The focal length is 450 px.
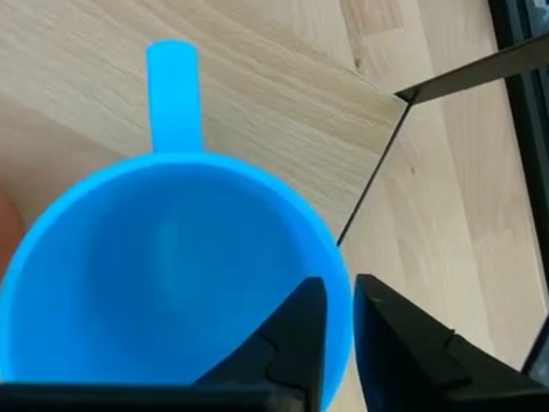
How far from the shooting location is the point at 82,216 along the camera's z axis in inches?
4.60

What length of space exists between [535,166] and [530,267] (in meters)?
0.066

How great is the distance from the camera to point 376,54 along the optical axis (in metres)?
0.257

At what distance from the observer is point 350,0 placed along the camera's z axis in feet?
0.828

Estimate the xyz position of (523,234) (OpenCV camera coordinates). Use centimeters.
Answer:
(16.0, 1.8, 28.1)

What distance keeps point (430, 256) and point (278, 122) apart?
132 mm

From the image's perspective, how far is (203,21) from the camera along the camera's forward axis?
0.662 ft

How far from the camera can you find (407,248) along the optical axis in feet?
0.872

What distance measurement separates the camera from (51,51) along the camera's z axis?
0.193 meters

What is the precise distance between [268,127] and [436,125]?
11.6 cm

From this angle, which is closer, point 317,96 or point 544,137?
point 317,96

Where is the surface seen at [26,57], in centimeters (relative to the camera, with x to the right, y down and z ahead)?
(-10.4, -6.2, 19.2)

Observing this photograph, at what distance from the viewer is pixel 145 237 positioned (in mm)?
157

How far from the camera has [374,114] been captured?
0.698 ft

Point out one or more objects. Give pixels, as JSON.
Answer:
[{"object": "handle", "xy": [173, 90]}]

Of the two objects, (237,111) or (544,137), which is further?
(544,137)

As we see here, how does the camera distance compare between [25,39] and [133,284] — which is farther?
[25,39]
